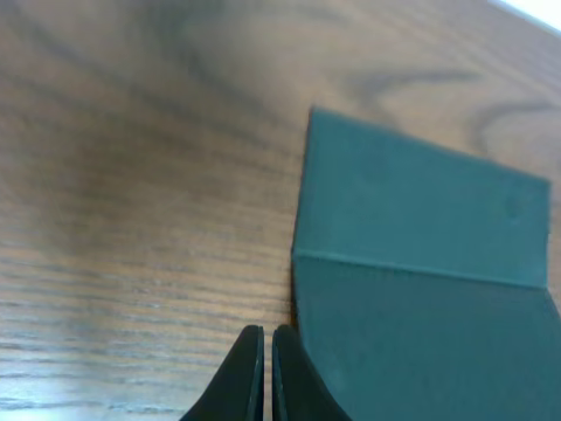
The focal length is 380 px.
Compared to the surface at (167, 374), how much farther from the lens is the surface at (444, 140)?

7.9 cm.

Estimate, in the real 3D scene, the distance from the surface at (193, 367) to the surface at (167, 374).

1.1 cm.

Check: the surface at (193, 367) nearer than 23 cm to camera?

Yep.

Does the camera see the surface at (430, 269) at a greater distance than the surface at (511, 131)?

Nope.

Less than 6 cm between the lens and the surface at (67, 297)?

Nope.

